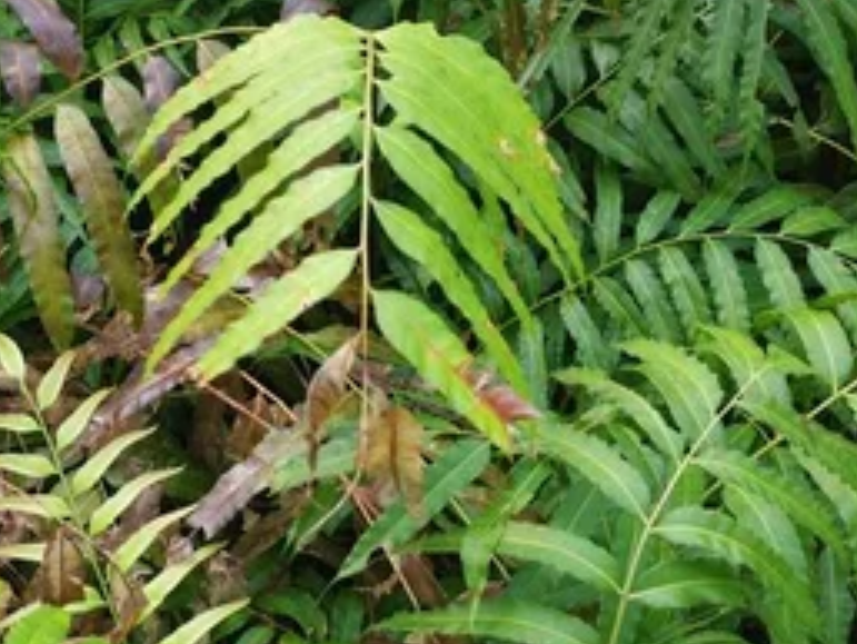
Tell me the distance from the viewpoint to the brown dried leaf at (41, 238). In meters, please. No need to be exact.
1.5 metres
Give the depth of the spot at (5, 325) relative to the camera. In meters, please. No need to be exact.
1.7 metres
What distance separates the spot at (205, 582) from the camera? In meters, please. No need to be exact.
1.6 metres
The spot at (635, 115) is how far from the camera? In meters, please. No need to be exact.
1.7 metres
